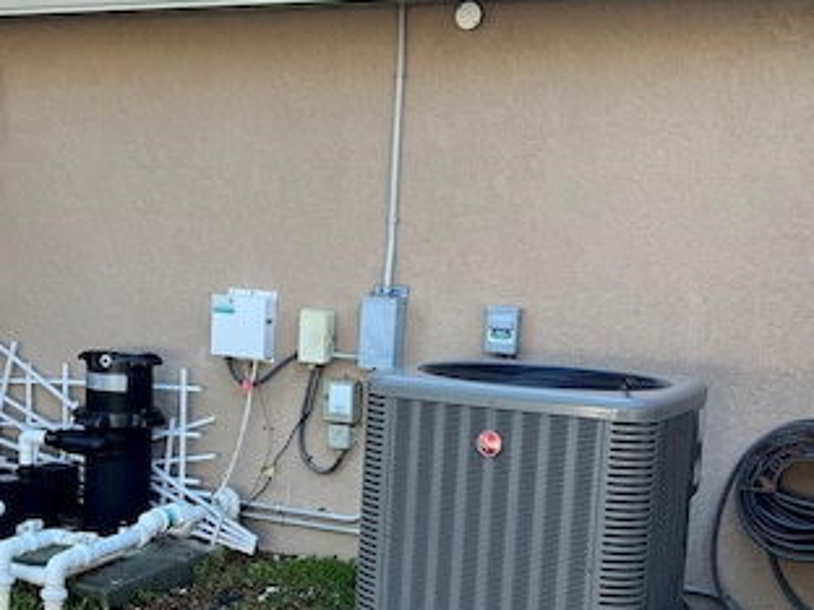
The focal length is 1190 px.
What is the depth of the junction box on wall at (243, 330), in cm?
535.5
